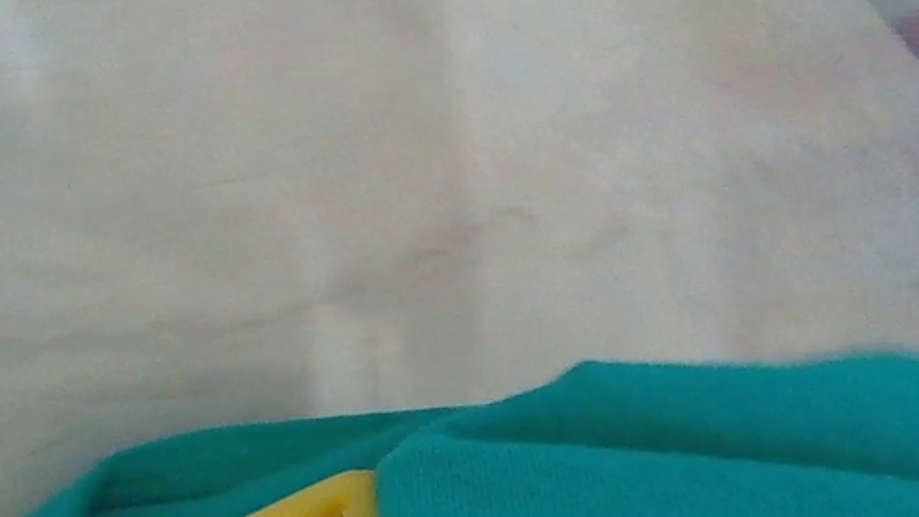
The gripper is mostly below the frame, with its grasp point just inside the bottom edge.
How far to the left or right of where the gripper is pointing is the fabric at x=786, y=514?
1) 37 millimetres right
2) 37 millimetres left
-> 1
